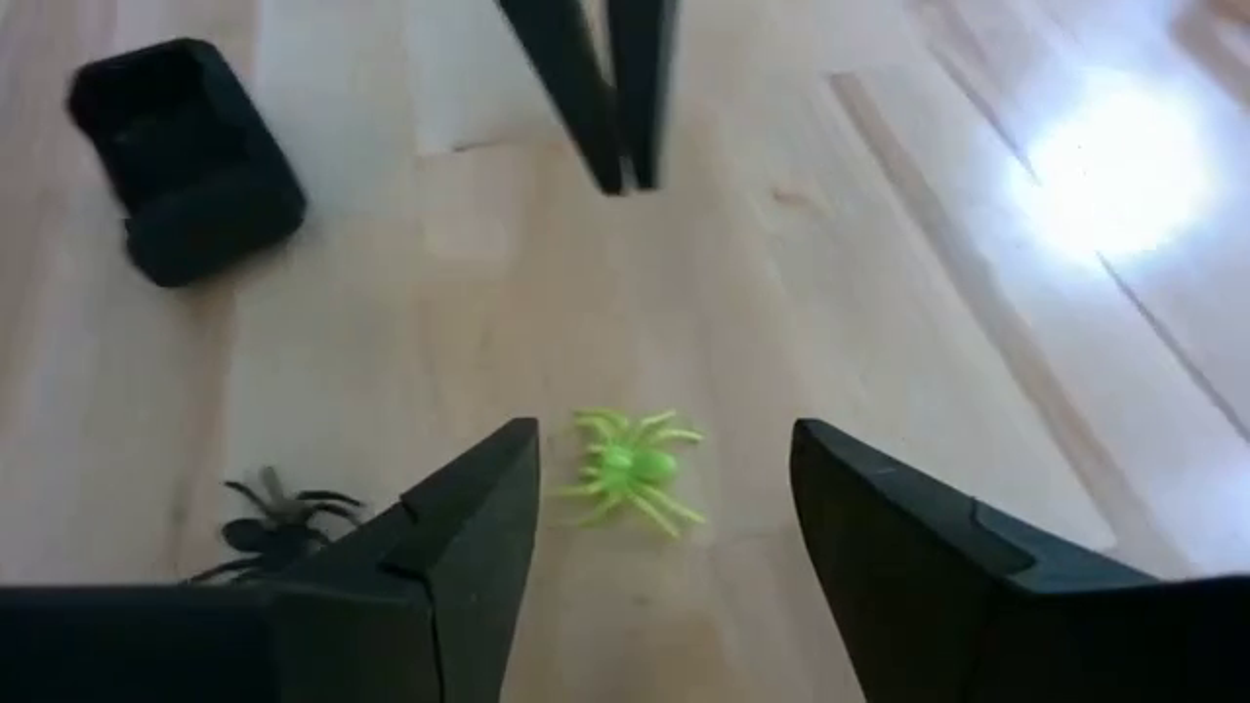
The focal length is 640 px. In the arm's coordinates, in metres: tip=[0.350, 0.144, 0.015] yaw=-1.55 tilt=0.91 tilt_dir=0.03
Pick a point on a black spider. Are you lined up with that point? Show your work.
Black spider: pixel (276, 537)
Spot straight below the gripper: (675, 505)
Error right in the image ≈ -0.078 m
Error up in the image ≈ -0.008 m
Image right, in the arm's axes = (cos(yaw), sin(yaw)) = (cos(-1.55), sin(-1.55)) = (0.021, -1.000)
Image up, in the arm's axes = (-sin(yaw), cos(yaw)) = (1.000, 0.021)
Move = error right * image right + error up * image up = -0.078 * (0.021, -1.000) + (-0.008) * (1.000, 0.021) = (-0.010, 0.078) m
Goal = tip + move = (0.350, 0.144) + (-0.010, 0.078) = (0.340, 0.222) m
Length of the move = sqrt((-0.010)^2 + 0.078^2) = 0.079 m
Lined up (within 0.02 m)? 0.079 >= 0.02, so no
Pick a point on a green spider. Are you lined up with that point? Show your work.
Green spider: pixel (631, 469)
Spot straight below the gripper: (675, 505)
Error right in the image ≈ -0.009 m
Error up in the image ≈ 0.007 m
Image right, in the arm's axes = (cos(yaw), sin(yaw)) = (cos(-1.55), sin(-1.55)) = (0.021, -1.000)
Image up, in the arm's axes = (-sin(yaw), cos(yaw)) = (1.000, 0.021)
Move = error right * image right + error up * image up = -0.009 * (0.021, -1.000) + 0.007 * (1.000, 0.021) = (0.007, 0.009) m
Goal = tip + move = (0.350, 0.144) + (0.007, 0.009) = (0.357, 0.153) m
Length of the move = sqrt(0.007^2 + 0.009^2) = 0.011 m
Lined up (within 0.02 m)? 0.011 < 0.02, so yes
